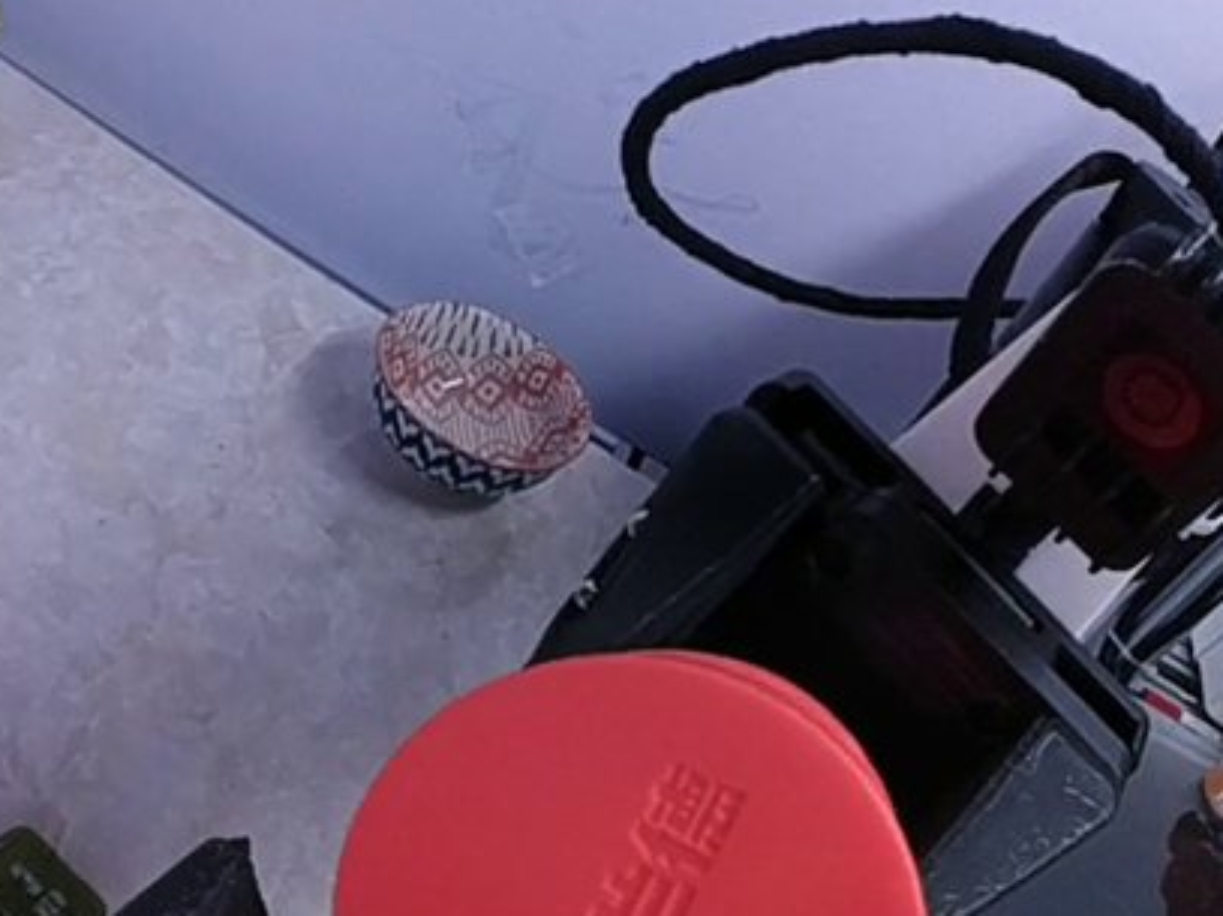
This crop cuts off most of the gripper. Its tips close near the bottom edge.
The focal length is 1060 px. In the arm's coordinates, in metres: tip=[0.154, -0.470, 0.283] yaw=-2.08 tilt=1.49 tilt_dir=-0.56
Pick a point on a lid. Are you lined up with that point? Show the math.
Lid: at (611, 869)
Going straight down, the gripper lands at: (716, 901)
Offset right in the image ≈ -0.016 m
Offset up in the image ≈ -0.007 m (as if seen from straight overhead; perspective puts the point's pixel above the landing spot)
Image right, in the arm's axes = (cos(yaw), sin(yaw)) = (cos(-2.08), sin(-2.08)) = (-0.487, -0.873)
Image up, in the arm's axes = (-sin(yaw), cos(yaw)) = (0.873, -0.487)
Move = offset right × image right + offset up × image up = -0.016 × (-0.487, -0.873) + (-0.007) × (0.873, -0.487) = (0.002, 0.017) m
New position = tip + move = (0.154, -0.470) + (0.002, 0.017) = (0.156, -0.453) m
Length of the move = √(0.002² + 0.017²) = 0.017 m
Lined up (within 0.02 m)? 0.017 < 0.02, so yes
